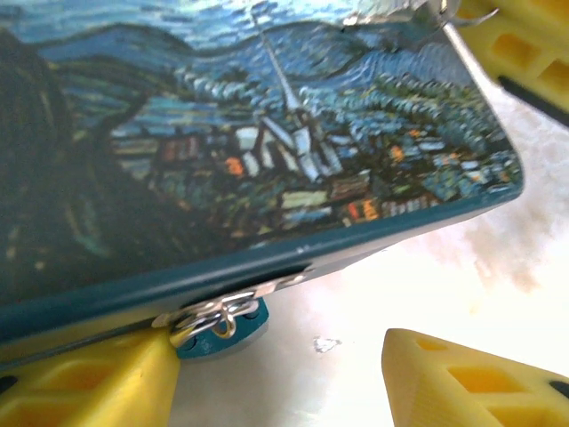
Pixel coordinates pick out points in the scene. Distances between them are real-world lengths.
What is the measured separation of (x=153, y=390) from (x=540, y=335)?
0.692ft

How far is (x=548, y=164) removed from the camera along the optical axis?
303mm

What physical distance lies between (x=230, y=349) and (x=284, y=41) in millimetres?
91

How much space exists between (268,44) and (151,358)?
0.068 meters

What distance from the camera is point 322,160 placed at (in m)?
0.060

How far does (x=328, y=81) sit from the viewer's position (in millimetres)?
68

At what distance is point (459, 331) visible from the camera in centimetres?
16.5

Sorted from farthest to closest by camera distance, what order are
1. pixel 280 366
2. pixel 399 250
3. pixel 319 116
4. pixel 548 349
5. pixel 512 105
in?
pixel 512 105, pixel 548 349, pixel 399 250, pixel 280 366, pixel 319 116

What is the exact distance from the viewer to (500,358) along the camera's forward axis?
7.3cm

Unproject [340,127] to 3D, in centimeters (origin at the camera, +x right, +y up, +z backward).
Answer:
(1.2, 1.6, -6.5)

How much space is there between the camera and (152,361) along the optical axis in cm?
7.5

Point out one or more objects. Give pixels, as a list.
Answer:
- padlock (219, 325)
- box (268, 133)

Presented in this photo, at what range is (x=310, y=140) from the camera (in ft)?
0.200

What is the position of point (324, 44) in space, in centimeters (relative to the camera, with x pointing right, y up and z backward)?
(0.9, 3.5, -7.1)

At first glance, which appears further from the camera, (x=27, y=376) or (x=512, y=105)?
(x=512, y=105)

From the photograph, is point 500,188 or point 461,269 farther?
point 461,269

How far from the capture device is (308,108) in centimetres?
6.3

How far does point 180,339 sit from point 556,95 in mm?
111
